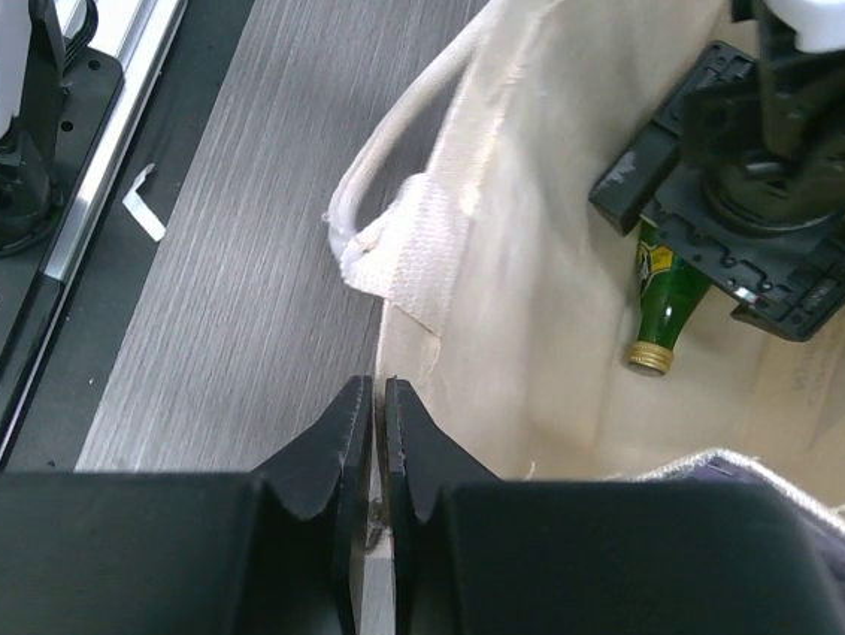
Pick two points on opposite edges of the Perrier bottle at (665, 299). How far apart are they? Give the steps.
Physical span ≈ 3.6 cm
Edge pixels: (641, 297), (699, 302)
Span in pixels = sqrt((699 - 641)^2 + (302 - 297)^2) = 58 px
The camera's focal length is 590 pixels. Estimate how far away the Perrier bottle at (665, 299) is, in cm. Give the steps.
Distance from the camera = focal length * physical span / span in pixels = 590 * 3.6 / 58 = 36.6 cm
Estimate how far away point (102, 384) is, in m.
0.32
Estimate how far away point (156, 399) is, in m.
0.32
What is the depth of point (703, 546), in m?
0.03
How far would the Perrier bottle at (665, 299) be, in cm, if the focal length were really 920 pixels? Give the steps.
Distance from the camera = focal length * physical span / span in pixels = 920 * 3.6 / 58 = 57.1 cm
